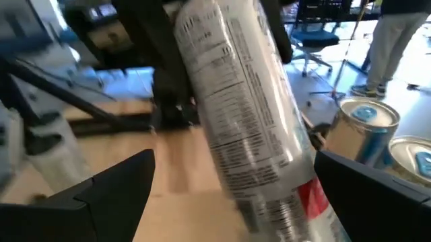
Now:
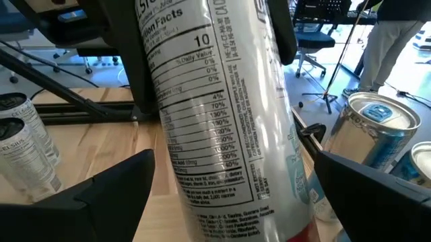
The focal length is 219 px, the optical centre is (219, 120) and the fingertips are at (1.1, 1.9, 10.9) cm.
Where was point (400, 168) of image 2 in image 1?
[382, 159]
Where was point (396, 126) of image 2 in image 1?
[380, 123]
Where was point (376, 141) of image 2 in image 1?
[364, 137]
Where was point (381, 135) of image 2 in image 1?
[368, 132]
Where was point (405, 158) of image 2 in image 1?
[384, 151]
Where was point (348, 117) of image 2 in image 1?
[340, 119]
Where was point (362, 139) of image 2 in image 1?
[353, 136]
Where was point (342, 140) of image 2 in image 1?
[337, 137]
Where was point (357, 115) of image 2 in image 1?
[347, 116]
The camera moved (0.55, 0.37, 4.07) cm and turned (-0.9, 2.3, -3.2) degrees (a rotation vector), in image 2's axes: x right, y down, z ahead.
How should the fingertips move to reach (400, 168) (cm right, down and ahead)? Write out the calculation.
In image 1: (382, 159)
Lens distortion: small
With the camera's turn undone = (382, 159) rotated by (0.9, -2.3, 3.2) degrees = (366, 163)
Parallax in x = 366 − 400 = -34 px
Pixels from centre = 366 − 219 = 147 px
Depth = (focal length × move right − pixels from centre × move ahead) ÷ parallax = (219 × 0.55 − 147 × 4.07) ÷ (-34) = (120.45 − 598.29) ÷ (-34) = -477.84 ÷ (-34) = 14.1 cm
Right of the camera = (x − centre x) × depth ÷ focal length = (400 − 219) × 14.1 ÷ 219 = 11.7 cm
Down from the camera = (y − centre y) × depth ÷ focal length = (168 − 120) × 14.1 ÷ 219 = 3.1 cm
From the fingertips = (right, down, depth) − fingertips = (11.7, 3.1, 14.1) − (1.1, 1.9, 10.9) = (10.6, 1.2, 3.2) cm
Between the fingers? no
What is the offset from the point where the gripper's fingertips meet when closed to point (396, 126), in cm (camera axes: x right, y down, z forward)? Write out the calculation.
In image 1: (380, 123)
Lens distortion: small
With the camera's turn undone = (380, 123) rotated by (0.9, -2.3, 3.2) degrees = (366, 128)
Parallax in x = 366 − 396 = -30 px
Pixels from centre = 366 − 219 = 147 px
Depth = (focal length × move right − pixels from centre × move ahead) ÷ parallax = (219 × 0.55 − 147 × 4.07) ÷ (-30) = (120.45 − 598.29) ÷ (-30) = -477.84 ÷ (-30) = 15.9 cm
Right of the camera ≈ 13.0 cm
Down from the camera ≈ 0.4 cm
From the fingertips = (right, down, depth) − fingertips = (13.0, 0.4, 15.9) − (1.1, 1.9, 10.9) = (11.9, -1.5, 5.0) cm
Between the fingers? no
